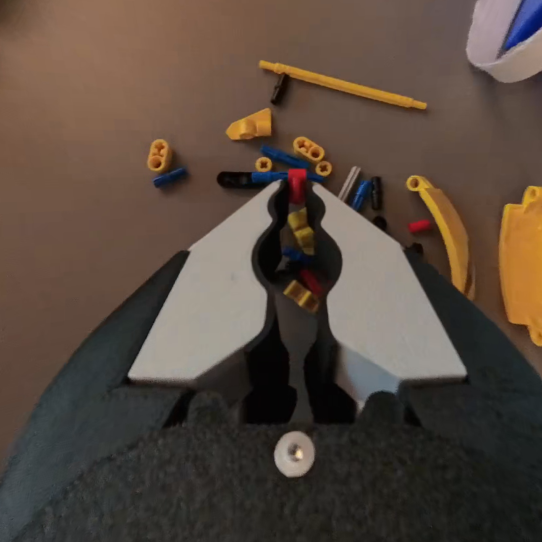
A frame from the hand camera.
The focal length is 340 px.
Prompt: How far from the camera would you say the point at [286, 263] is (mm)?
Response: 158

Prompt: how far is it the point at [369, 467] to the point at [338, 173]
Report lengths in mm.
Response: 134

Prompt: Which would the camera see as farther away: the point at [398, 4] or the point at [369, 467]?
Response: point at [398, 4]

Prompt: Is the point at [520, 123] more than 300 mm from where the picture was taken? True or false?
Response: False.

